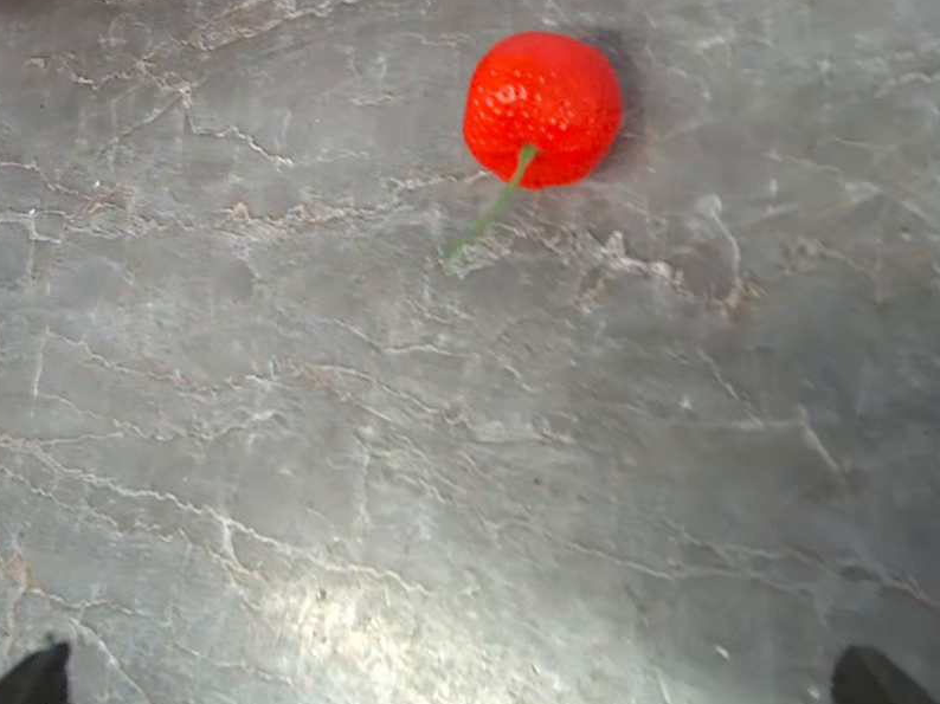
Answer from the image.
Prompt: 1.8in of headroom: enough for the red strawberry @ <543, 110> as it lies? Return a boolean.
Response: true

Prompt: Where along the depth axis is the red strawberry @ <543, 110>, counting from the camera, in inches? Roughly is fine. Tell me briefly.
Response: Looks like 8in.

